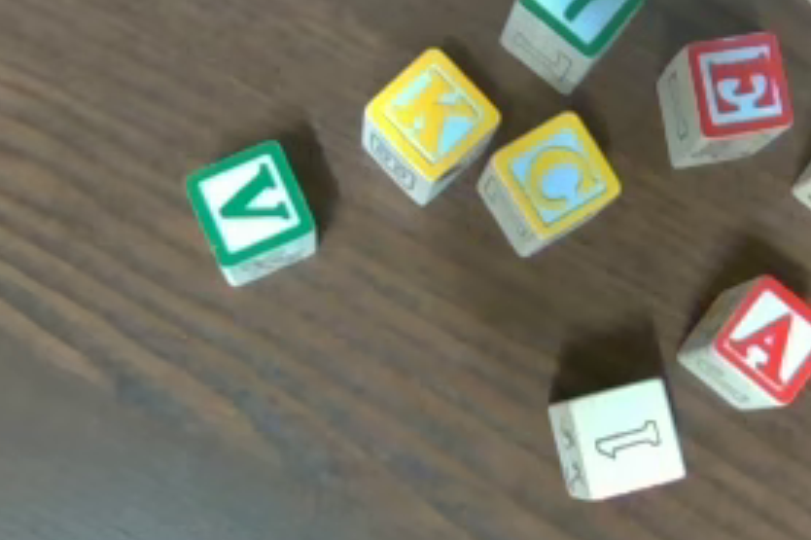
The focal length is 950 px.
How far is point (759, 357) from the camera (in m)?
0.281
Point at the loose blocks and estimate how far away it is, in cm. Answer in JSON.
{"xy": [762, 342], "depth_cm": 28.1}
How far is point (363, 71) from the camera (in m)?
0.311
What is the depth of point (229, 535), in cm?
30.0
